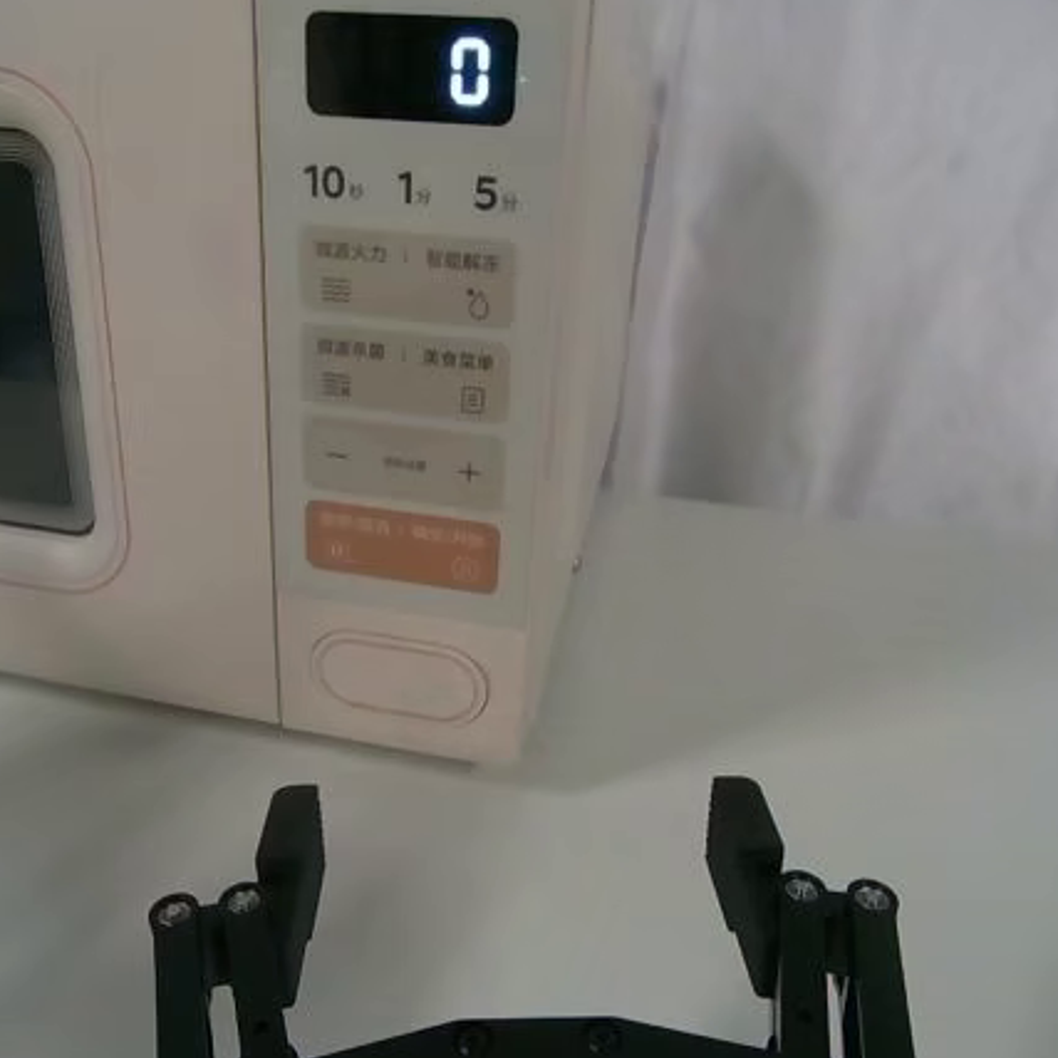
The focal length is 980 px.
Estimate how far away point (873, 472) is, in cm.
59.8
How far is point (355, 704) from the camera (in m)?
0.316
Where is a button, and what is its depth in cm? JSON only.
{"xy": [400, 680], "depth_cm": 30.7}
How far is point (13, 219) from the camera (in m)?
0.278
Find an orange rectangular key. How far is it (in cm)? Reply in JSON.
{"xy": [400, 551], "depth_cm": 28.8}
